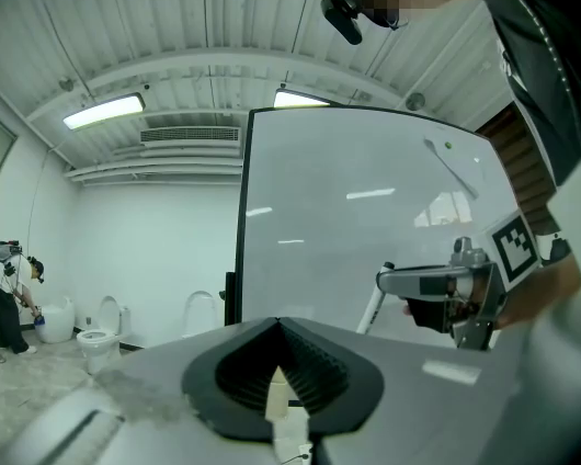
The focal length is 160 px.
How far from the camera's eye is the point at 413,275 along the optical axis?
0.162m

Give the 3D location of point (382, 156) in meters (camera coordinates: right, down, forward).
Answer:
(0.276, -0.224, 0.442)

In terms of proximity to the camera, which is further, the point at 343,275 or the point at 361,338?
the point at 343,275

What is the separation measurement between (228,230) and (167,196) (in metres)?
1.059

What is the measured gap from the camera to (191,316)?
4.902 feet

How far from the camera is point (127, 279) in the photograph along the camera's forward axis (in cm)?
152.3

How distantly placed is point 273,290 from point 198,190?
2.193 metres

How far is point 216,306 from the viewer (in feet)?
5.459

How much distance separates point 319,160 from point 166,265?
214.6 cm

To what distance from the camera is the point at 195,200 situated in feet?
6.534

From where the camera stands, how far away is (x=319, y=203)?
1.351 feet

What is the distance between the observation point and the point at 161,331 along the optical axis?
1478mm

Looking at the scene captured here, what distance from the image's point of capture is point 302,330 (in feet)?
0.285

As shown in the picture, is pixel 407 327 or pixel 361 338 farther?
pixel 407 327

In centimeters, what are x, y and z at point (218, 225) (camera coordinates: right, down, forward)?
(-91.3, -9.0, 197.9)

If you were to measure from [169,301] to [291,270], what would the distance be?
6.708ft

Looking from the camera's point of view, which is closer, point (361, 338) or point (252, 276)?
point (361, 338)
